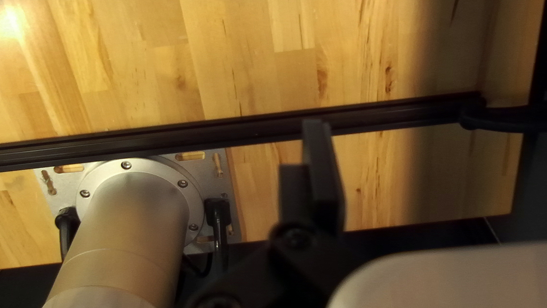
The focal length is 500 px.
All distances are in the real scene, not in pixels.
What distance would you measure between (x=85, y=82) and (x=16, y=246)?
0.726 feet

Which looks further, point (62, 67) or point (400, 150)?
point (400, 150)

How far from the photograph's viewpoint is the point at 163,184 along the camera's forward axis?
467 mm

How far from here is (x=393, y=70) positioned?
0.446 m

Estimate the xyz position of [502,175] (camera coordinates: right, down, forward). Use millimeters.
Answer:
(231, 21, 512)

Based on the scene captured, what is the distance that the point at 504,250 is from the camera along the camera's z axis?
7.9cm

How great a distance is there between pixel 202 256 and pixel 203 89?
0.658 feet

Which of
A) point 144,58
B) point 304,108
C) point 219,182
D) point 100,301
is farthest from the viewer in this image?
point 219,182

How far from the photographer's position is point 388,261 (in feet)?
0.256

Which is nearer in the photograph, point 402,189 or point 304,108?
point 304,108

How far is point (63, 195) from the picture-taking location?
0.500 m

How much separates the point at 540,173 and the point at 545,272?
604 millimetres

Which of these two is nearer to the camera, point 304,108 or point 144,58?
point 144,58

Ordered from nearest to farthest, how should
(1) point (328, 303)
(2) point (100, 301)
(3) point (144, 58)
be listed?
(1) point (328, 303) < (2) point (100, 301) < (3) point (144, 58)

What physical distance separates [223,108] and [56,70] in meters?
0.149

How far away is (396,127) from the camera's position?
46.4cm

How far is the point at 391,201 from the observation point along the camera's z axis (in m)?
0.526

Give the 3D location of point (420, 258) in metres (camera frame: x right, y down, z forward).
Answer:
(0.022, 0.016, 0.078)

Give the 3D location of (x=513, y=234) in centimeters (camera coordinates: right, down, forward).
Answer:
(32.4, 10.9, 68.7)

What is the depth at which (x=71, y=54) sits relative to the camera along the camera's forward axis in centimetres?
42.8

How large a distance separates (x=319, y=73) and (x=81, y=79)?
21.0 centimetres

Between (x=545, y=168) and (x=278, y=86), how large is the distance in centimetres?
35.9

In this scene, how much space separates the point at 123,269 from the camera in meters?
0.371
